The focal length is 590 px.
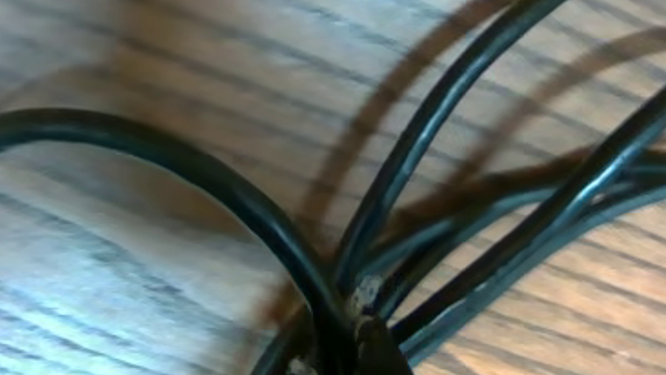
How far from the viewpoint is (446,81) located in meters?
0.101

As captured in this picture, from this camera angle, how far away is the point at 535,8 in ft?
0.325

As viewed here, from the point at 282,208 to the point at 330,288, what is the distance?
0.017 meters

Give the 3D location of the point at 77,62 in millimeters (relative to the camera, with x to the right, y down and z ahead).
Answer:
(-40, -19, 92)

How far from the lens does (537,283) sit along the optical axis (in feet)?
0.408

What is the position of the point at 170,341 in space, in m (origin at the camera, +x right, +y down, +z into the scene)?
(-0.030, 0.028, 0.113)

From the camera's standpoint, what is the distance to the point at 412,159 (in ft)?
0.341

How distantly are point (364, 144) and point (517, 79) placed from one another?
1.21 inches

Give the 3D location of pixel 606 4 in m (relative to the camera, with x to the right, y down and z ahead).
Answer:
(0.051, -0.034, 0.105)

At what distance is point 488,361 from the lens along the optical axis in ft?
0.425

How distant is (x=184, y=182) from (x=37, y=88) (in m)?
0.027

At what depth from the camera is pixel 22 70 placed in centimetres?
9.1

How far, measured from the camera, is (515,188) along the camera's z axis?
11.3 centimetres

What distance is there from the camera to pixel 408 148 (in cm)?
10.3

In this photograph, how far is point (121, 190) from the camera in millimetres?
100

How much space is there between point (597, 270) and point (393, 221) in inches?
1.93

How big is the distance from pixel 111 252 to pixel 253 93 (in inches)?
1.45
